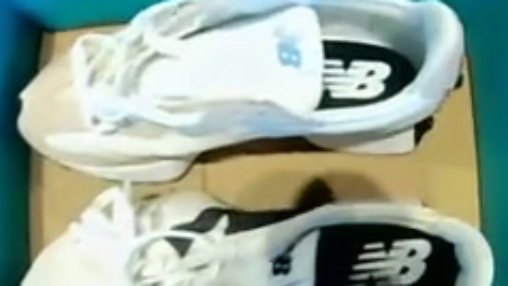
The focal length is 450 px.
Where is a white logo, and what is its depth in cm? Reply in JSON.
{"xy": [395, 263], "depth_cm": 28.1}
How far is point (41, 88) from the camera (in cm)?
24.3
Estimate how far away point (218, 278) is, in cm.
21.9
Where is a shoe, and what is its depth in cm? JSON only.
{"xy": [344, 71], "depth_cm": 28.5}
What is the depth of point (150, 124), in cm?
23.9
